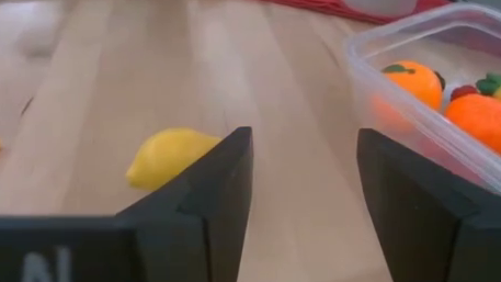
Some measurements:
Q: How far away is the fruit at (484, 116) from the hand's fingertips?
A. 0.105 m B. 0.057 m C. 0.359 m D. 0.195 m
A: D
Q: How far away is the tupperware at (464, 37) from the hand's fingertips?
A. 0.295 m B. 0.642 m C. 1.397 m D. 3.040 m
A: A
